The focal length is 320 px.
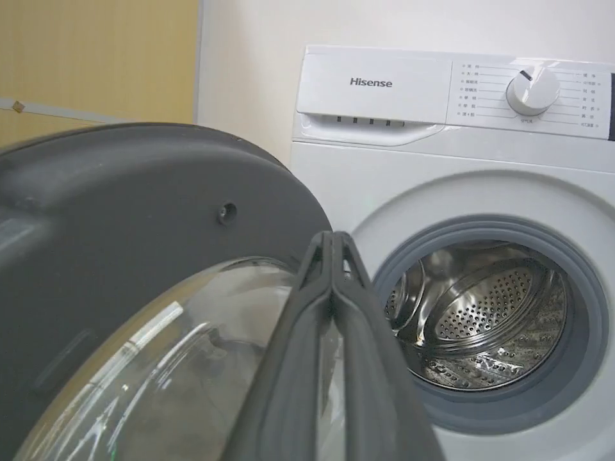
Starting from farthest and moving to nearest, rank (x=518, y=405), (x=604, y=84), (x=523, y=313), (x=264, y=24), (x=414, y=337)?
1. (x=264, y=24)
2. (x=414, y=337)
3. (x=523, y=313)
4. (x=518, y=405)
5. (x=604, y=84)

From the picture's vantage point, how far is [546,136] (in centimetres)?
34.8

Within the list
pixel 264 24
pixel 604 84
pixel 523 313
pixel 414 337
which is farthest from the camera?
pixel 264 24

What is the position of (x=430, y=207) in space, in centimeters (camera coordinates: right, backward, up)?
(16.6, -41.2, 3.1)

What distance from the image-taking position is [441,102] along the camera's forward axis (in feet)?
1.223

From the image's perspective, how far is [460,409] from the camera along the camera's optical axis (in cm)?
47.1

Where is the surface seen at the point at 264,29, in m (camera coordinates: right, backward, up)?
(-0.132, -0.948, 0.617)

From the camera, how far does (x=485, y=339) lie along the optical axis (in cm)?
71.2

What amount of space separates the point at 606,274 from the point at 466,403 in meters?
0.283

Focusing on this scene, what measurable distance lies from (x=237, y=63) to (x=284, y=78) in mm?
163

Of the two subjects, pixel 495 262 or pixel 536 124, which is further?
pixel 495 262

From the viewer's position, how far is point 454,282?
2.494ft

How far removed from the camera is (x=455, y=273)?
75.8 centimetres

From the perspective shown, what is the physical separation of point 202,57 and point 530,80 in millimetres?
987

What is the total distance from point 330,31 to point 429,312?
0.838m

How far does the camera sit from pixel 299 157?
0.427 m

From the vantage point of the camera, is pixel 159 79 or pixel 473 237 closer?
pixel 473 237

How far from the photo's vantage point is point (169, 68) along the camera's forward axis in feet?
2.908

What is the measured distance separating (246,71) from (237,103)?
0.333 feet

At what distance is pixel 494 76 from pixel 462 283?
537 mm

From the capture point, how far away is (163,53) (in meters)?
0.855

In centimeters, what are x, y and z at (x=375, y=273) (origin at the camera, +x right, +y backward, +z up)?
(9.8, -44.8, -6.3)

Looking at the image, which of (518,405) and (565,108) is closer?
(565,108)
